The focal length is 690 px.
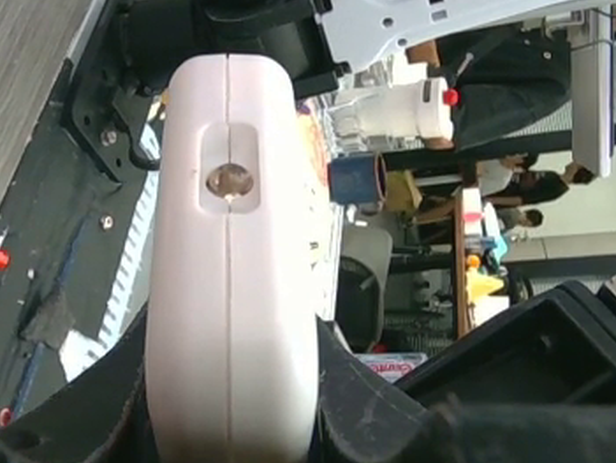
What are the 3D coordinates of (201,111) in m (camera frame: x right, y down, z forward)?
(-0.012, -0.014, 0.079)

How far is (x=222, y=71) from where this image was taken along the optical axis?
3.30 inches

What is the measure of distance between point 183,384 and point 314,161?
804 mm

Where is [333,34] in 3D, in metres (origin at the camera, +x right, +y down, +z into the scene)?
(0.015, -0.117, 0.410)

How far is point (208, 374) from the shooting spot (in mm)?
62

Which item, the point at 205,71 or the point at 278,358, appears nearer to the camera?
the point at 278,358

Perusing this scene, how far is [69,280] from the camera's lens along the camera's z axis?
39.2 cm

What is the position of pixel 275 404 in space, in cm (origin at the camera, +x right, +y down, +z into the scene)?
(-0.3, 1.6, 6.3)

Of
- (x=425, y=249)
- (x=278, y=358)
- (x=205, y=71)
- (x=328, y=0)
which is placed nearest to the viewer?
(x=278, y=358)

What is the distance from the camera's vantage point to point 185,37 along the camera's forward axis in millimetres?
436

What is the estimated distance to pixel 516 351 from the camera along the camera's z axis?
173 millimetres

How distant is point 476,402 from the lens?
0.561 ft

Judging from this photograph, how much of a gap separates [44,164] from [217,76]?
330mm

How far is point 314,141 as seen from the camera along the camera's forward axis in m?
0.864

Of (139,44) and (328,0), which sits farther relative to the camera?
(139,44)

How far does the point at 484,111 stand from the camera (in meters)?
1.478

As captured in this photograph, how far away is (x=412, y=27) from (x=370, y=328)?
245.2 centimetres

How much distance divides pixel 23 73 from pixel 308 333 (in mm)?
355

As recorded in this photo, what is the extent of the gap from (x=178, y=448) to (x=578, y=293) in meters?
0.132

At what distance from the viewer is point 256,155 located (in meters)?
0.074

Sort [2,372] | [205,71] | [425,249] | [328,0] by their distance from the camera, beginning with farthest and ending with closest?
[425,249], [328,0], [2,372], [205,71]

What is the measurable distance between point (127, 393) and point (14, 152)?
0.313 metres
